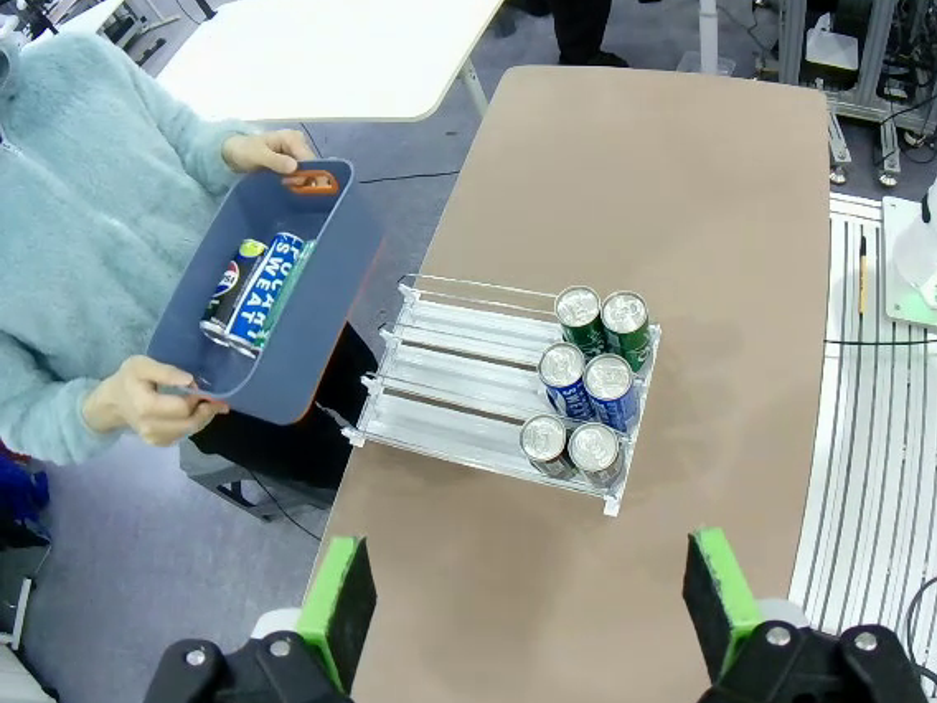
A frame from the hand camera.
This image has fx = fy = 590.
The green can located at (624,312) lies at a distance from the dark can located at (611,378) of about 78 mm.
The dark can located at (611,378) is at a depth of 610 mm.
To grasp the dark can located at (611,378), the gripper must open about 46 mm.
Width-wise, the green can located at (624,312) comes in at 45 mm.
